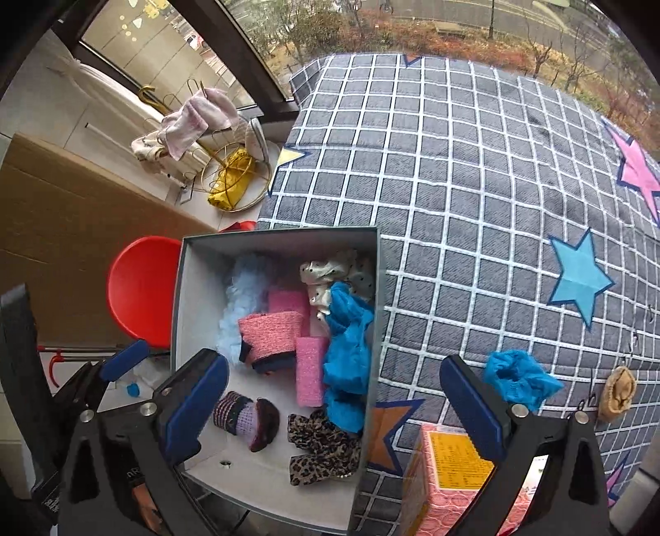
The point at (276, 460) closer than 0.1 m to the lens? (Y/N)
=> N.
between the point at (262, 308) and the point at (455, 448) which is further from camera
=> The point at (262, 308).
Quick one: depth of the point at (314, 469)?
=> Approx. 0.220 m.
Depth estimate for the point at (255, 316), please.
=> Approx. 0.237 m.
Estimate the camera's range to the point at (150, 270).
=> Approx. 0.558 m.
How far back from the lens is the point at (137, 215)?
=> Approx. 0.617 m.
I need the actual distance from the point at (314, 469) to the point at (455, 448), not the on-screen one.
=> Approx. 0.147 m.
